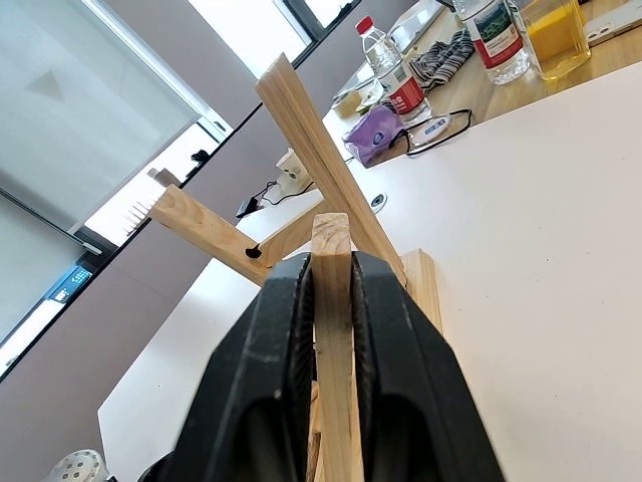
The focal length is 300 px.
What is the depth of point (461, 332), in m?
0.27
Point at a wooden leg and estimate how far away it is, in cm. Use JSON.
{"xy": [279, 87], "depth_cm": 17.6}
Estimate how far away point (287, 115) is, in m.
0.18
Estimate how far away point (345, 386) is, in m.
0.11
